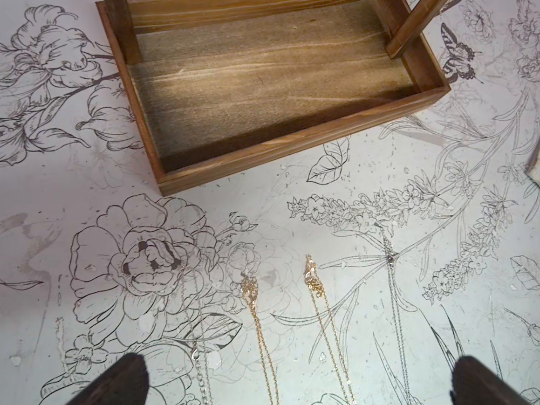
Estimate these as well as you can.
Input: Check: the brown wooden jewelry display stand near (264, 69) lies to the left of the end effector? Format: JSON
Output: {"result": true}
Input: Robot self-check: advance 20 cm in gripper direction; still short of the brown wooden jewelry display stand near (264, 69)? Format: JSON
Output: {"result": true}
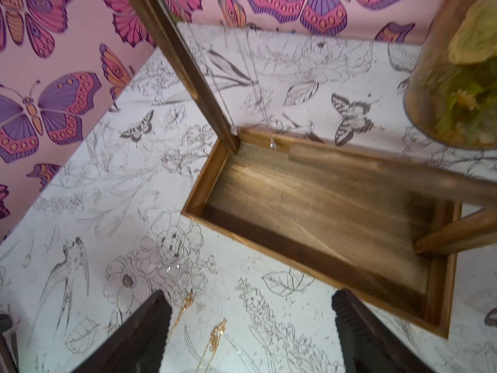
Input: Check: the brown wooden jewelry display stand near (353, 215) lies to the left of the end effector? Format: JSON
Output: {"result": false}
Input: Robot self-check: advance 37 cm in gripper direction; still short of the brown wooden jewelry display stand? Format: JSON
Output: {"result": false}
